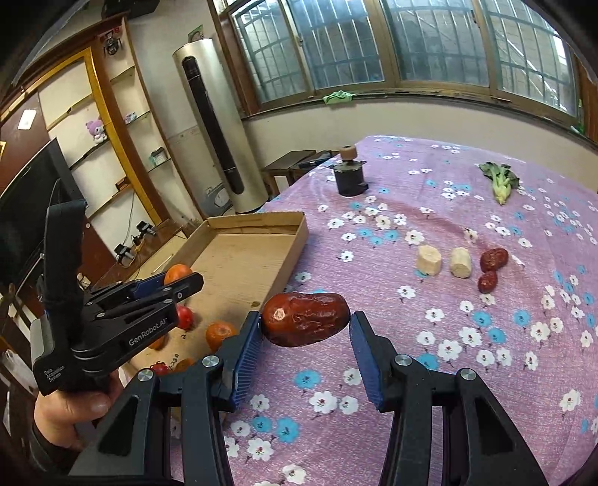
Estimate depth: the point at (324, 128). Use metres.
1.45
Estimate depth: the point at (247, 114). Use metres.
1.77
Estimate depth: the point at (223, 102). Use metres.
1.48
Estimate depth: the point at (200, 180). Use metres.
1.94
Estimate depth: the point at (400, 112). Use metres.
1.05
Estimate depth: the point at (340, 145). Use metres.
1.48
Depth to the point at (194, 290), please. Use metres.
0.20
